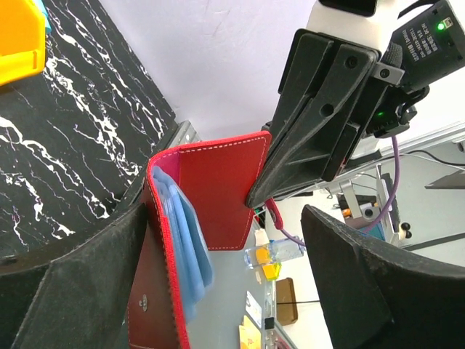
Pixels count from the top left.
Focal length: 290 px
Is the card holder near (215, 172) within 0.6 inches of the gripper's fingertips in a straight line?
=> No
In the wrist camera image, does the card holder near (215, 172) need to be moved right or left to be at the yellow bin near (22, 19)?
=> Left
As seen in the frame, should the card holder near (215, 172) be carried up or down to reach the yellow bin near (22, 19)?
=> Up
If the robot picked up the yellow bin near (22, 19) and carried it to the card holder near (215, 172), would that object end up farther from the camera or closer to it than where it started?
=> Closer
